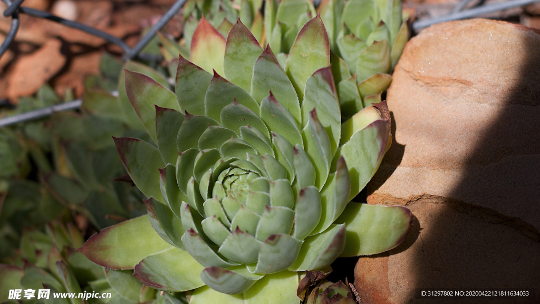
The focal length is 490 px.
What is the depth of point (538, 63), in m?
0.163
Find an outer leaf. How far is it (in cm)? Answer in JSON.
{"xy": [124, 244], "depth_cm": 16.4}
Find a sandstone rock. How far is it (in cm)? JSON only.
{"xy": [35, 69], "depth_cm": 30.8}
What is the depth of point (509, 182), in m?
0.150
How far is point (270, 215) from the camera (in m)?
0.142
